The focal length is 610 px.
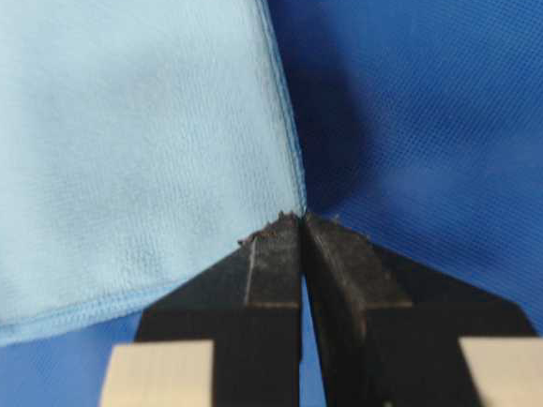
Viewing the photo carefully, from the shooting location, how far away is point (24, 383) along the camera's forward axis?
0.198 meters

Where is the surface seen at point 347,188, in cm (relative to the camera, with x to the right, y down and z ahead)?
(2.2, -0.4, 17.6)

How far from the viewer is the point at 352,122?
176 millimetres

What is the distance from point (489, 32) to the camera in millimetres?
170

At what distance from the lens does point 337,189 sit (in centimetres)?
17.7

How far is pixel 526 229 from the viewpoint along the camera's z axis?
168 mm

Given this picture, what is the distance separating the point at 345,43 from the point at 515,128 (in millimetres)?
53

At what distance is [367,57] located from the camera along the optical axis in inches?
6.92

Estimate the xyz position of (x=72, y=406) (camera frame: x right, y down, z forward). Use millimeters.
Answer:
(-64, 65, 194)

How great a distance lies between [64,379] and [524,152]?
156mm

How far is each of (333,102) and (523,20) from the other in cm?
5.6

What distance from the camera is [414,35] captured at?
17.3 centimetres

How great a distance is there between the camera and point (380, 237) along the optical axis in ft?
0.576

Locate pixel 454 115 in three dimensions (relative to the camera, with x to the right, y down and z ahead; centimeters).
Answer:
(5.1, -2.4, 17.1)

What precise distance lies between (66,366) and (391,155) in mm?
122

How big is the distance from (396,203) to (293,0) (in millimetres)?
67

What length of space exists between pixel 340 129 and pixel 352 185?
0.64 inches

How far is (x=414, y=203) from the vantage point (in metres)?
0.173
